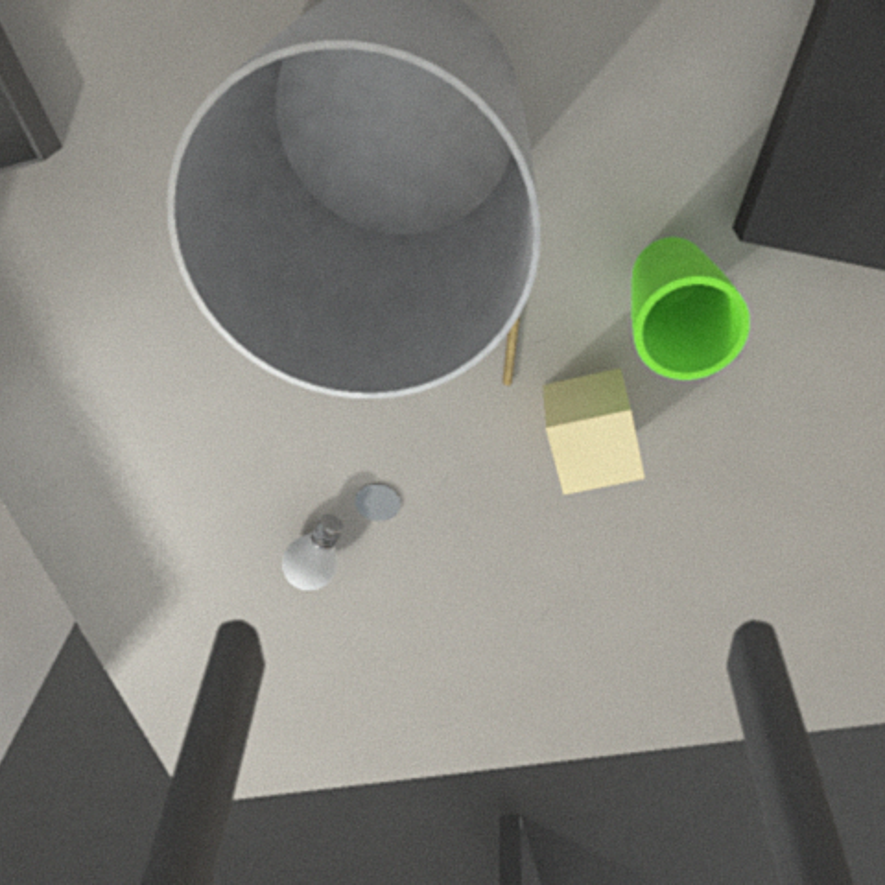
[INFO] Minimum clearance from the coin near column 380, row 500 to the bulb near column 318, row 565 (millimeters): 11 mm
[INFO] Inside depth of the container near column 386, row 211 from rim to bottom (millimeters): 136 mm
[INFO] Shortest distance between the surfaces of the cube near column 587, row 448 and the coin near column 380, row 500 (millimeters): 90 mm
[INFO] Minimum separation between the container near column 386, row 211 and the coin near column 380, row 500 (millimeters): 139 mm
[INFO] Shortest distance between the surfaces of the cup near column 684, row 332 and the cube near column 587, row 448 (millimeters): 31 mm
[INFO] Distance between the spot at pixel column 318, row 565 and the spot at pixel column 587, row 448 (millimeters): 162 mm
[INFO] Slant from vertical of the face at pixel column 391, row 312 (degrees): 1°
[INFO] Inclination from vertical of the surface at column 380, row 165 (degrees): 90°
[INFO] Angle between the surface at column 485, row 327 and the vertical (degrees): 0°
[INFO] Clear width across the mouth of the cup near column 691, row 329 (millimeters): 40 mm
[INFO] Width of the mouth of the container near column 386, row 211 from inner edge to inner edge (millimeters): 105 mm
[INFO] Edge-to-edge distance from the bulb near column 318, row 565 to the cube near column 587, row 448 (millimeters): 121 mm
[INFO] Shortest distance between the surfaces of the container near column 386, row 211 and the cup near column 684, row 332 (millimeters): 63 mm
